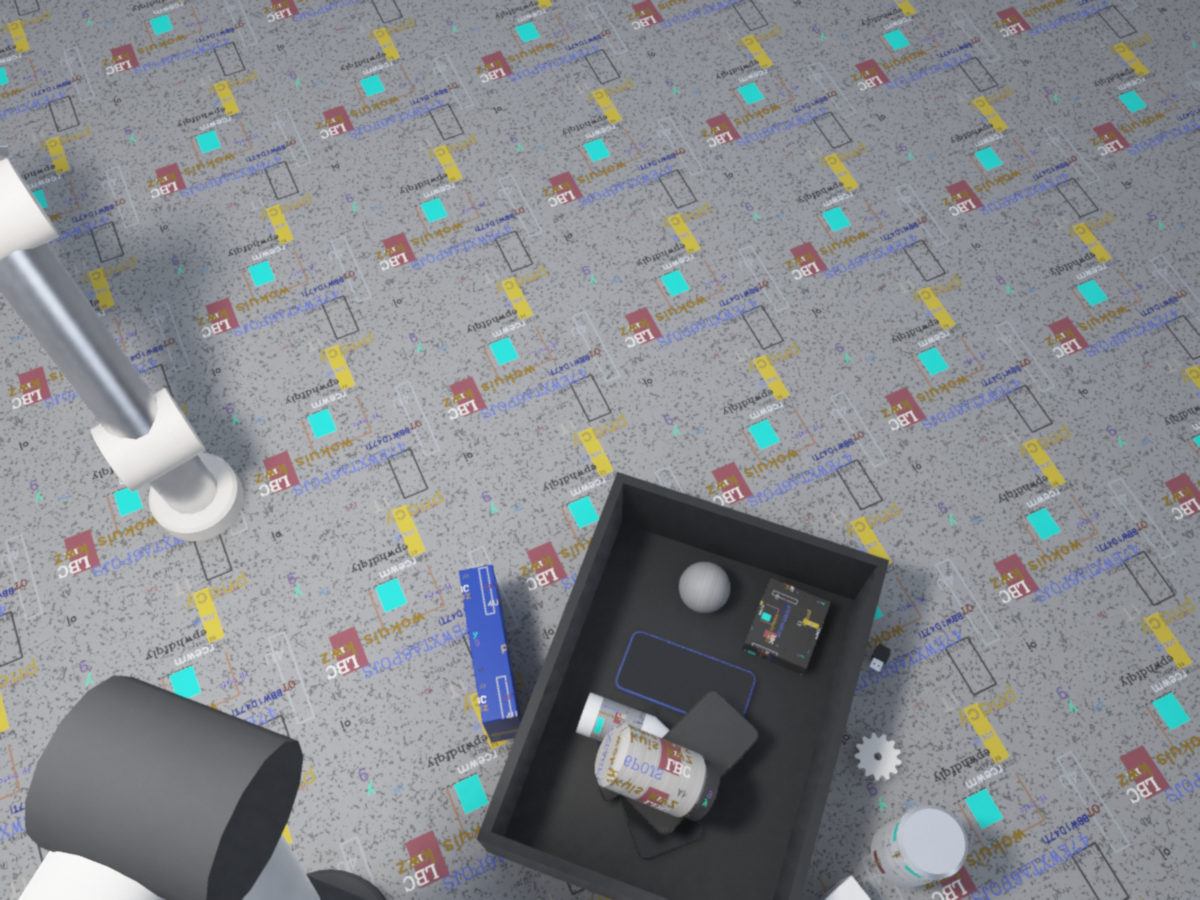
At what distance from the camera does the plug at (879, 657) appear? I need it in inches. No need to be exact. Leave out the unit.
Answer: 49
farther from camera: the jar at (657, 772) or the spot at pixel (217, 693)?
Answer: spot at pixel (217, 693)
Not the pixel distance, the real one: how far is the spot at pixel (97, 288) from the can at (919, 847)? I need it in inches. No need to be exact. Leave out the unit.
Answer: 47
